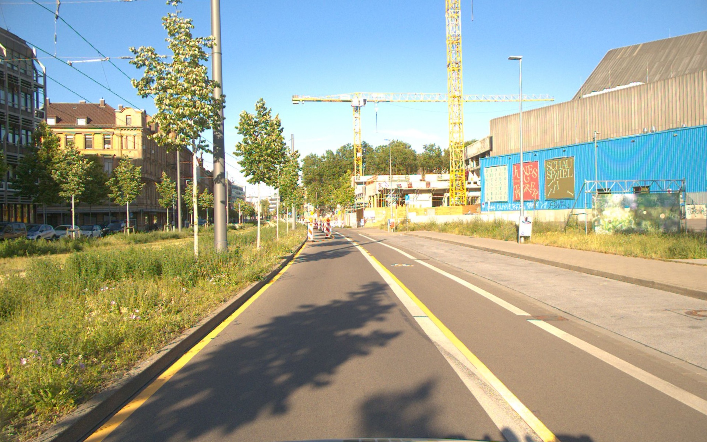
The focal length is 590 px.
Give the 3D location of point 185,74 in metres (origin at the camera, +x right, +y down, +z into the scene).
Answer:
(-3.97, -3.12, 13.57)

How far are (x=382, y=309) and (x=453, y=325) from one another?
1.76 meters

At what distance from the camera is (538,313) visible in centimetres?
1016

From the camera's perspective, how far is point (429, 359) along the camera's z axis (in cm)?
662

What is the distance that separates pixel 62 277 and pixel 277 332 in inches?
210

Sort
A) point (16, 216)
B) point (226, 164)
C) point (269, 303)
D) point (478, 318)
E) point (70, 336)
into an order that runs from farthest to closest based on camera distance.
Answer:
point (16, 216), point (226, 164), point (269, 303), point (478, 318), point (70, 336)

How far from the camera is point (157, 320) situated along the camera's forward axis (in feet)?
25.6

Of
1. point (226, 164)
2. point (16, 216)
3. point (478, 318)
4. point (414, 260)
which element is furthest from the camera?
point (16, 216)

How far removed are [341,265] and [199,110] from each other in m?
8.41

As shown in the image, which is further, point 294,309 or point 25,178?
point 25,178

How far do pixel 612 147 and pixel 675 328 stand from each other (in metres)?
56.6

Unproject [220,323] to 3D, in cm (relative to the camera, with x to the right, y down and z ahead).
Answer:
(-205, 149, 874)

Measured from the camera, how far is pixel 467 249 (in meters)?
27.3

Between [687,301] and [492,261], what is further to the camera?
[492,261]

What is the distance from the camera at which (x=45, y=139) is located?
55.5m

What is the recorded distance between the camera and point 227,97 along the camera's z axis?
1482 centimetres

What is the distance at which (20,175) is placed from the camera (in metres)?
54.9

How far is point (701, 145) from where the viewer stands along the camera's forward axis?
52065 mm

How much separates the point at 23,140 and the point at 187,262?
6406cm

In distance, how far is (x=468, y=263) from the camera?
2049 cm

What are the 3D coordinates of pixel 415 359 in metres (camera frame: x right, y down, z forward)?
(0.63, 1.51, 6.62)

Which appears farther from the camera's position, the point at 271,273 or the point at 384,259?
the point at 384,259

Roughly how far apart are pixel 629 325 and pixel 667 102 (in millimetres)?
77497
